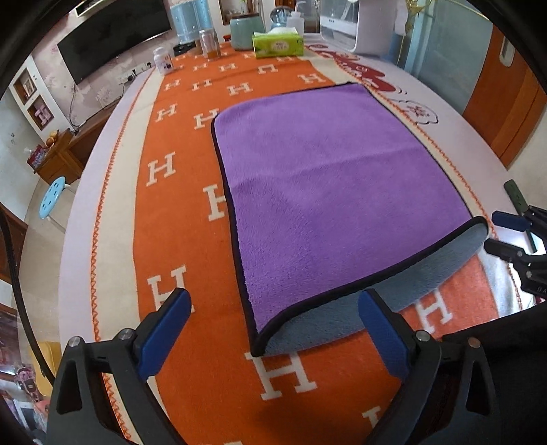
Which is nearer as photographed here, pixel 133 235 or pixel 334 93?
pixel 133 235

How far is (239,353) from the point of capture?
5.87 inches

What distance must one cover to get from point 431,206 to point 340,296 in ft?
0.53

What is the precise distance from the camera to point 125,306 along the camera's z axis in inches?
6.70

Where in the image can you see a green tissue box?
(278, 43)

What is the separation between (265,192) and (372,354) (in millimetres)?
182

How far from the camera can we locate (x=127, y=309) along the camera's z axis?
0.17 meters

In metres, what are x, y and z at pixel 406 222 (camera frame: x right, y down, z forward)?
(0.137, -0.010, 0.184)

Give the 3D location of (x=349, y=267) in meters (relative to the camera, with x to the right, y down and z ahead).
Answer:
(0.066, 0.030, 0.170)

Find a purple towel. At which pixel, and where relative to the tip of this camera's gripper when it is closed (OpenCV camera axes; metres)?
[328, 184], offset (0.059, -0.084, 0.079)

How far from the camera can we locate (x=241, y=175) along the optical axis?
22.2cm

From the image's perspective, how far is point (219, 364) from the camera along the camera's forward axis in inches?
5.72

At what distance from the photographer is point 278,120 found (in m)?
0.26

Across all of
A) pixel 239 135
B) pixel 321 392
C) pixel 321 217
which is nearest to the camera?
pixel 321 392

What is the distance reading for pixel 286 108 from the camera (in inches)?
10.96

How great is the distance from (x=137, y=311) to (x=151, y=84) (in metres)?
0.64

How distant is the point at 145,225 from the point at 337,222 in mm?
208

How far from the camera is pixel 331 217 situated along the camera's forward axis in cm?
19.2

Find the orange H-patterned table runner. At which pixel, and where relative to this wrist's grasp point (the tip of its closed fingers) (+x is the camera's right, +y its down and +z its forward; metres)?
(177,240), offset (-0.096, -0.027, 0.069)

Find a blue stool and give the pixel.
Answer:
(51, 202)

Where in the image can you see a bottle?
(163,59)

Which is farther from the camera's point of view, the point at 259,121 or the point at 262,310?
the point at 259,121
